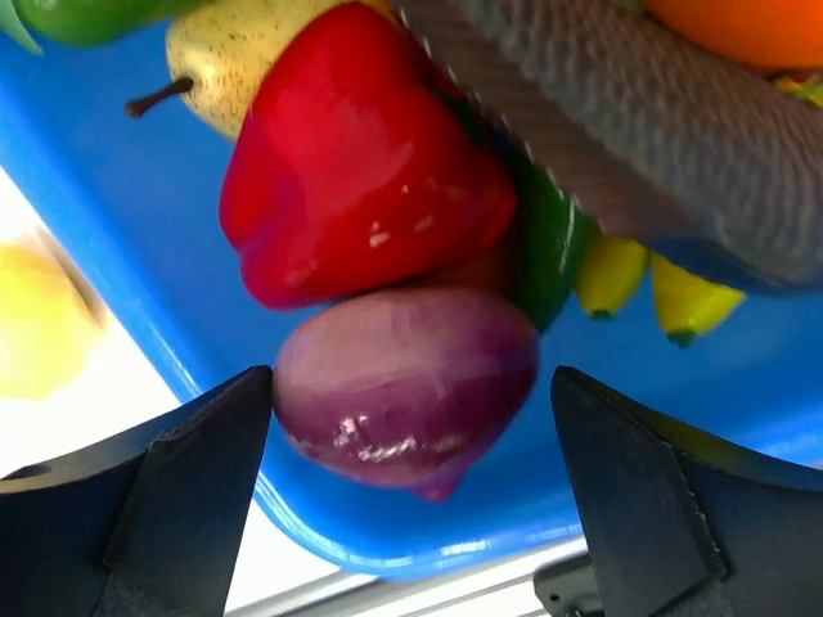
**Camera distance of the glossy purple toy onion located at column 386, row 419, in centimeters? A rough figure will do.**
Looks like 12 cm.

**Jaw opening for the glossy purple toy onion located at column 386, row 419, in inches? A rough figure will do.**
Maybe 3 in.

